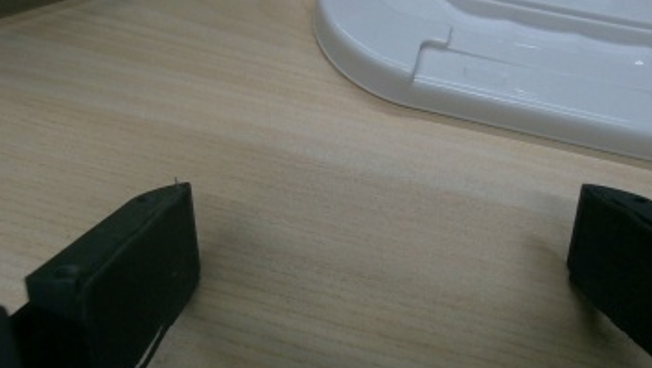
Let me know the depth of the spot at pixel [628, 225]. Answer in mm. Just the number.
67
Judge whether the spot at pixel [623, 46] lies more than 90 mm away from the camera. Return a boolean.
true
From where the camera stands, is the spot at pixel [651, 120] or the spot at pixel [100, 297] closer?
spot at pixel [100, 297]
